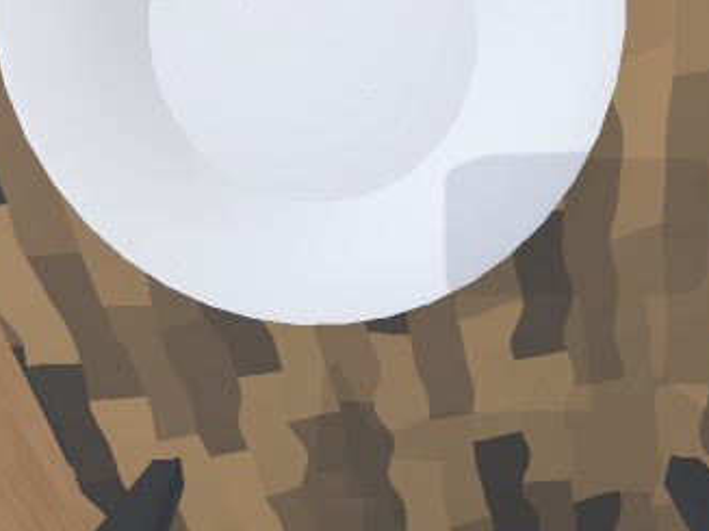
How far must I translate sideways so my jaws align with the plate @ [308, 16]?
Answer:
left 2.6 centimetres
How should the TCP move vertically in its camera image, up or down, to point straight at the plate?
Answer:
up
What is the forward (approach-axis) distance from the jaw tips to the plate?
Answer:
about 10.2 centimetres
